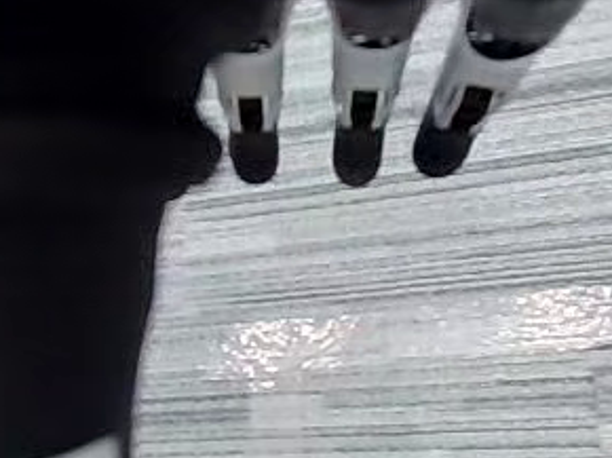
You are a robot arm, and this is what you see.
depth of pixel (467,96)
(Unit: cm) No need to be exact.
18 cm
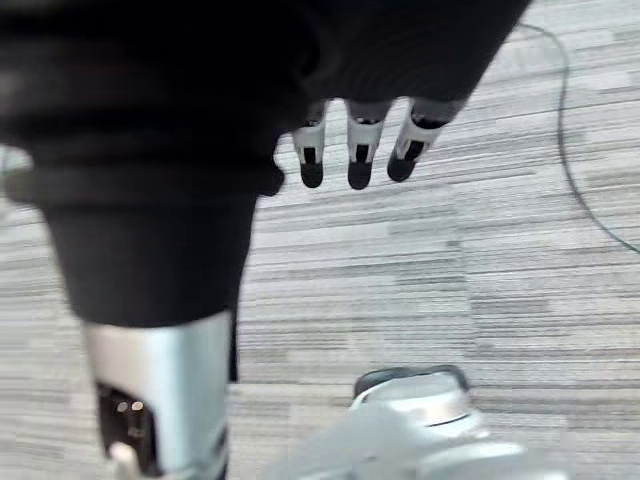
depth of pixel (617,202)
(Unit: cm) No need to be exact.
51 cm
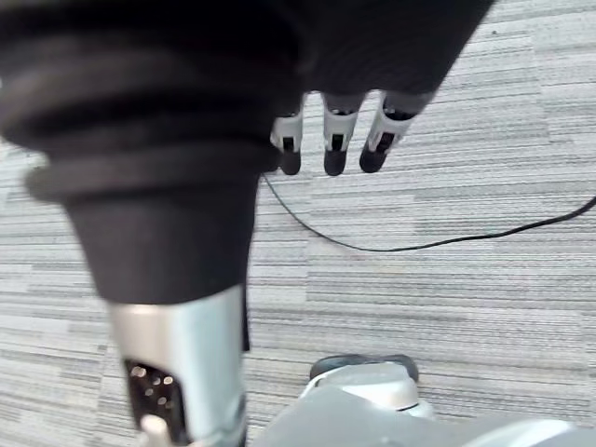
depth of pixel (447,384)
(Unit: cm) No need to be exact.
47 cm
